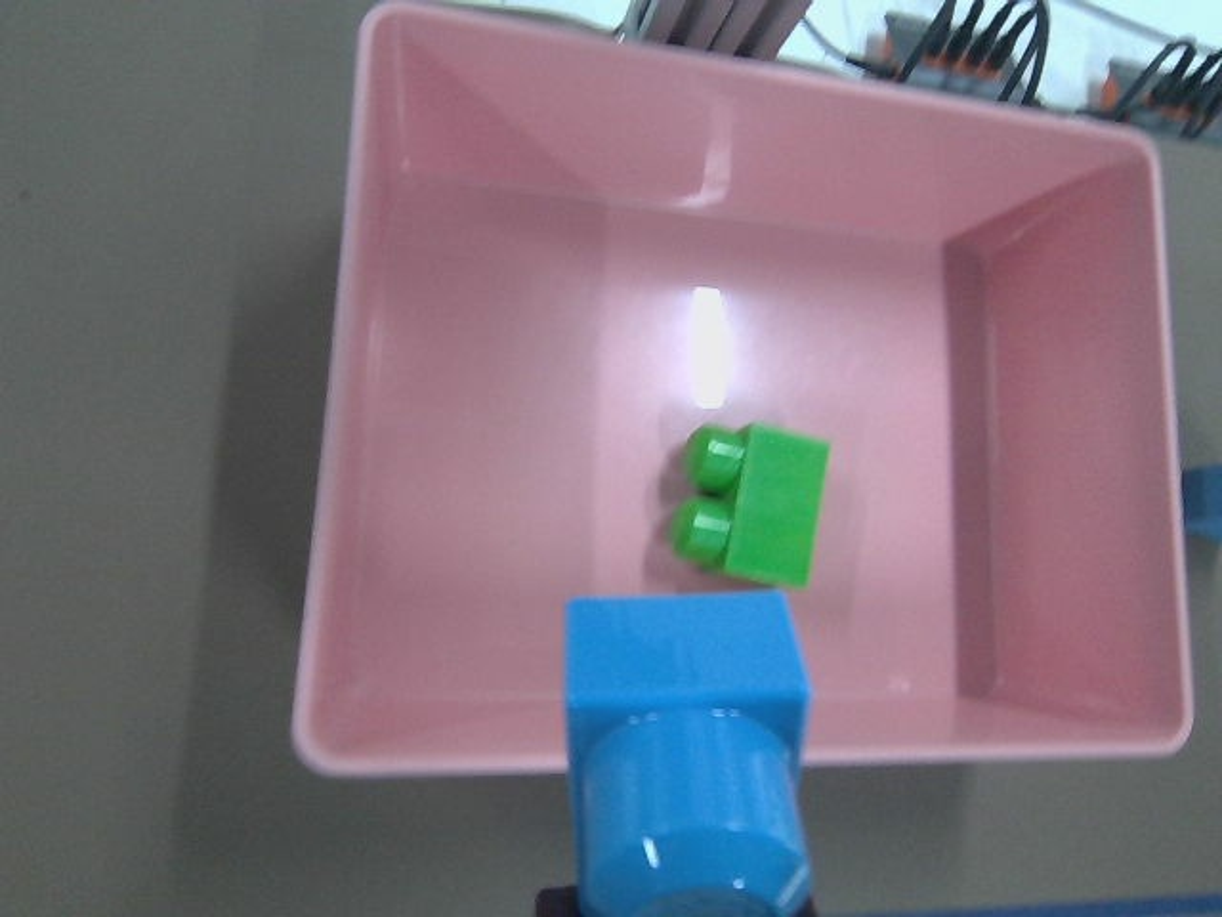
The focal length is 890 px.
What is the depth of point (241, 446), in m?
0.365
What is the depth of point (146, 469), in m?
0.355
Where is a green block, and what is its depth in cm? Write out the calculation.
Pixel: (753, 524)
Endpoints: (736, 576), (763, 426)
Size in the image = √((763 − 736)² + (576 − 426)²) = 152 px
True size ≈ 6.6 cm
Distance from the camera = focal length × true size / size in the image = 890 × 6.6 / 152 = 38.6 cm
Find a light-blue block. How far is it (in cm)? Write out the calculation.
Pixel: (690, 688)
Endpoints: (570, 756), (799, 754)
Size in the image = √((799 − 570)² + (756 − 754)²) = 229 px
True size ≈ 3.0 cm
Distance from the camera = focal length × true size / size in the image = 890 × 3.0 / 229 = 11.7 cm
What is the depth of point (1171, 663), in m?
0.344
